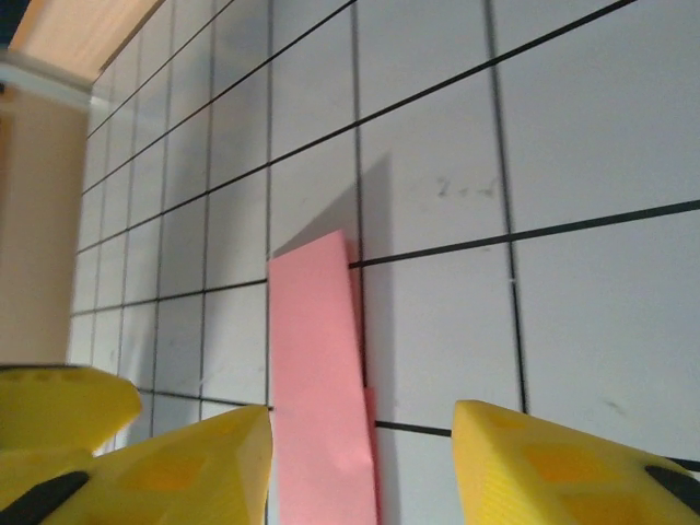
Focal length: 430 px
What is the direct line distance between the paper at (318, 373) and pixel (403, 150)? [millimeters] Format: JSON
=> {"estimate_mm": 159}
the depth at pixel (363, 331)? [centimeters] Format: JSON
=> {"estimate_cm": 27.8}
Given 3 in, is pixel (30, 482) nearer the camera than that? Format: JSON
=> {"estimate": false}
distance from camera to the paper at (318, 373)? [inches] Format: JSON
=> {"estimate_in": 11.8}
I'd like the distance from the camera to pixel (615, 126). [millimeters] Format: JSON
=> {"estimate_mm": 193}
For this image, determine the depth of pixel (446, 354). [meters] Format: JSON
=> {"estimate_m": 0.237}
